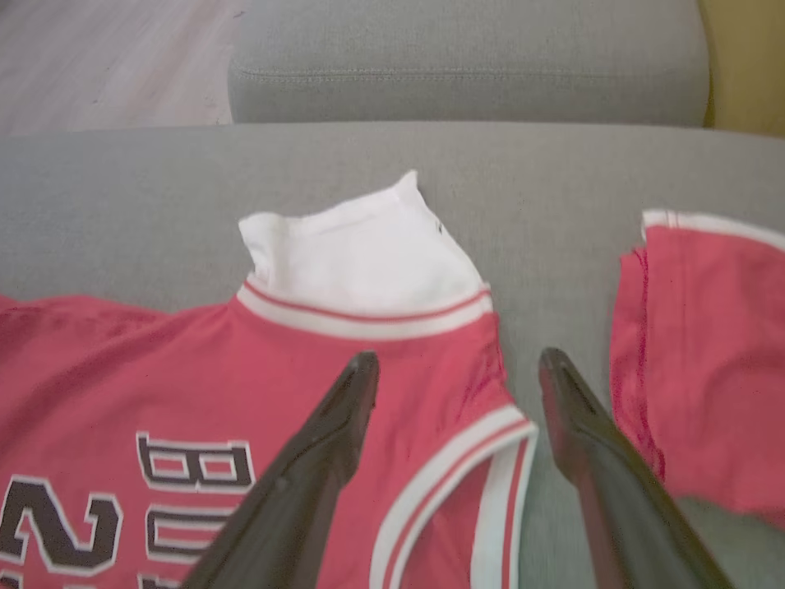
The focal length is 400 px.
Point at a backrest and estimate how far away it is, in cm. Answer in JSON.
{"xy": [467, 65], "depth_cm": 42.0}
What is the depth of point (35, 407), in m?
0.223
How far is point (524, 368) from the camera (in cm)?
23.1
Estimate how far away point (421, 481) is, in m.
0.200
